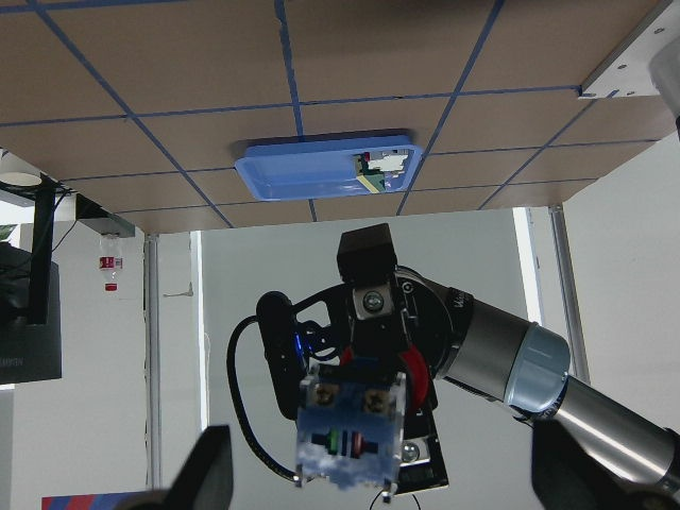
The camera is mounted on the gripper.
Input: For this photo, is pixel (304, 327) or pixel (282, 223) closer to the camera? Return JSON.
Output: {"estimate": "pixel (304, 327)"}
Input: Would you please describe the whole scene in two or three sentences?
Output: The view appears upside down, with a brown surface divided by blue lines across the top and a blue tray holding a few small parts on it. Below it, a black and silver robot arm with a cable holds a transparent part near the camera. Pale walls or panels fill the background, and a bottle with a red label and a dark monitor-like object are at the left.
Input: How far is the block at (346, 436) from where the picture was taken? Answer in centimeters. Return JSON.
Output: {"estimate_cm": 14.0}
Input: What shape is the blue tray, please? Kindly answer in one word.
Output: Rectangular
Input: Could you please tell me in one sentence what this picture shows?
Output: A robot arm holds a clear plastic part with coloured pieces inside, in a room seen upside down with a blue tray on a brown surface marked with blue lines.
